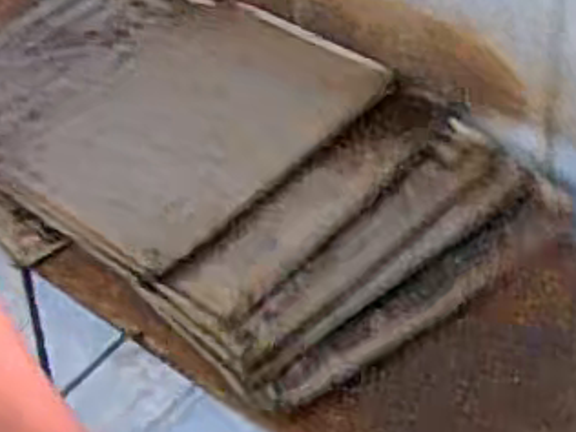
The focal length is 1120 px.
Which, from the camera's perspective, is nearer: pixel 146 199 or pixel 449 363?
pixel 449 363

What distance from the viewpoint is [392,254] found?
4.214 feet

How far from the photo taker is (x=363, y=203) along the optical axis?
1367 millimetres

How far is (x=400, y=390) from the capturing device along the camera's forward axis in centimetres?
120.2

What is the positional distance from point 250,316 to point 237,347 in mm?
45

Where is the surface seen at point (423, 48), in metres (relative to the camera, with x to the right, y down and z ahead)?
(0.183, -0.226, 1.490)

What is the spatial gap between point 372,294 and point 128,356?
577 millimetres

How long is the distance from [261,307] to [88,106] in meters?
0.441

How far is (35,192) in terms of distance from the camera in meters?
1.423

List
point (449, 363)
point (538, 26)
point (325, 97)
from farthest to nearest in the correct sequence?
point (325, 97) > point (538, 26) > point (449, 363)

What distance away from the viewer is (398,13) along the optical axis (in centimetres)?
147.9

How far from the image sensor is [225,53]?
1589 mm

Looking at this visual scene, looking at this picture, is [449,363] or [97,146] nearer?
[449,363]

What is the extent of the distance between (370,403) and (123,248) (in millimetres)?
361

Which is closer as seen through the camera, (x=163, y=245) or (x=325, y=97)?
(x=163, y=245)

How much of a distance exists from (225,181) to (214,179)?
0.015 m

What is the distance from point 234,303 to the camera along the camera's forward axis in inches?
50.03

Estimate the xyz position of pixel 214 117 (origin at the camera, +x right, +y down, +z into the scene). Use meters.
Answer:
(-0.100, -0.134, 1.518)

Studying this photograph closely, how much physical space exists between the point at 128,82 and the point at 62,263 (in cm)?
32.6

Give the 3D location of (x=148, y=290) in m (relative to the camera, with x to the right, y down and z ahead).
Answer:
(-0.160, 0.086, 1.302)

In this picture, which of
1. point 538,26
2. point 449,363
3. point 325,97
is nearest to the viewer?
point 449,363

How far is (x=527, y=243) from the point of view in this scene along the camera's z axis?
1284 mm

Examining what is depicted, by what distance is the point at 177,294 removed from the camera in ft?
4.192
